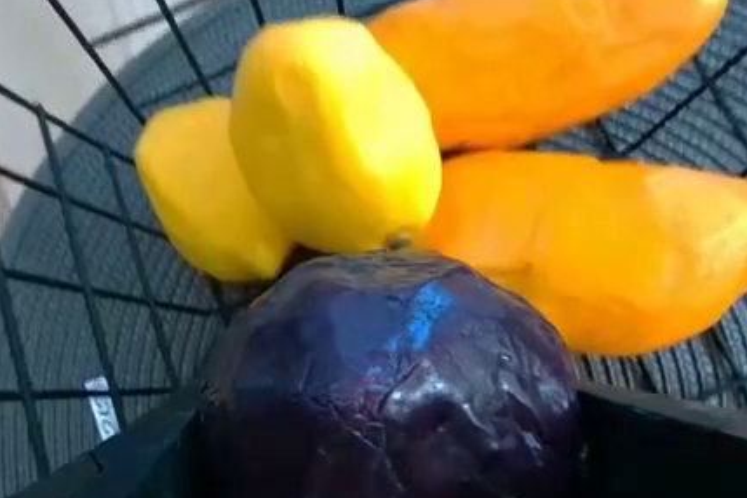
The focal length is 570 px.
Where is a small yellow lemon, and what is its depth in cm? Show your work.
Location: (227, 239)
Opposite edges: (171, 108), (246, 281)
Apparent size = √((246 - 171)² + (281 - 108)²) = 189 px
Real size ≈ 6.0 cm
Distance from the camera = focal length · real size / apparent size = 570 · 6.0 / 189 = 18.1 cm
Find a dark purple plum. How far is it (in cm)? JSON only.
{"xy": [394, 427], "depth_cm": 7.1}
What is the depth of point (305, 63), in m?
0.127
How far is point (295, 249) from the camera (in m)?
0.176
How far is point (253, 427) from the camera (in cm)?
7.8
